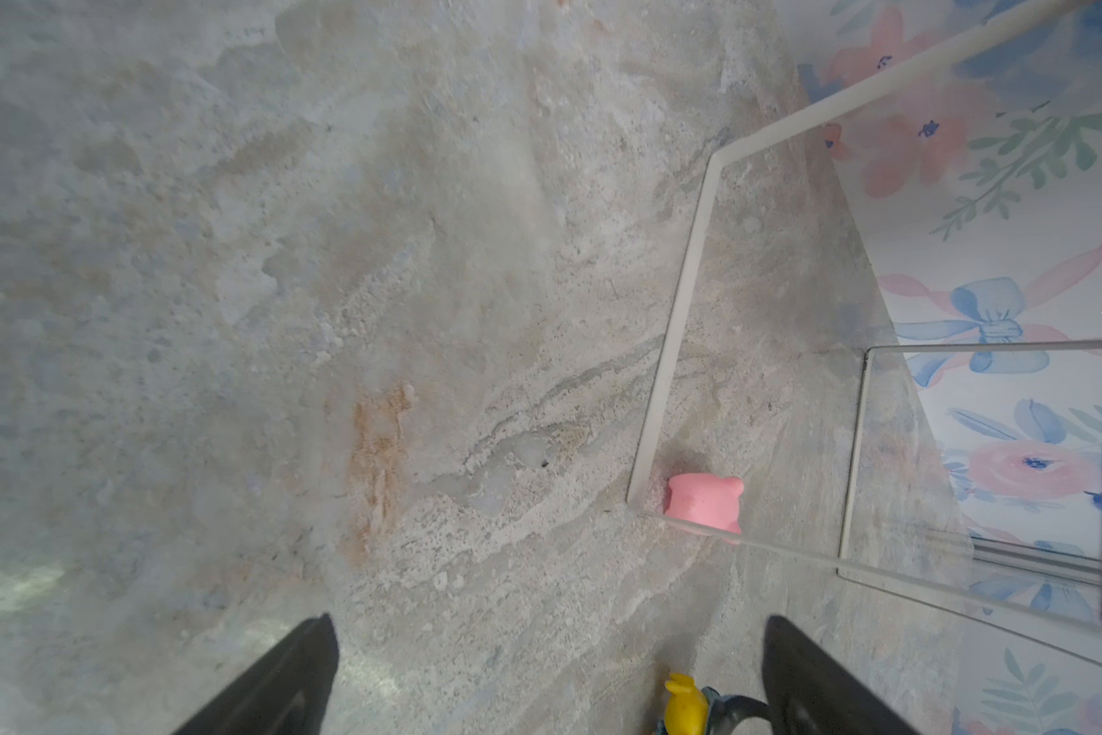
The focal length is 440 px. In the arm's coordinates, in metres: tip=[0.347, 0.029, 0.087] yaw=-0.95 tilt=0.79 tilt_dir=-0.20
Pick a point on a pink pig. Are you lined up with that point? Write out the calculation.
Pink pig: at (701, 497)
Where the gripper would land, going straight down: (410, 550)
Gap right in the picture ≈ 0.141 m
Gap up in the picture ≈ 0.003 m
Picture right, in the arm's axes = (cos(yaw), sin(yaw)) = (cos(-0.95), sin(-0.95)) = (0.582, -0.813)
Picture up, in the arm's axes = (-sin(yaw), cos(yaw)) = (0.813, 0.582)
Move = gap right * picture right + gap up * picture up = 0.141 * (0.582, -0.813) + 0.003 * (0.813, 0.582) = (0.085, -0.113) m
New position = tip + move = (0.347, 0.029) + (0.085, -0.113) = (0.432, -0.084) m
Length of the move = sqrt(0.085^2 + (-0.113)^2) = 0.141 m
Lined up (within 0.02 m)? 0.141 >= 0.02, so no
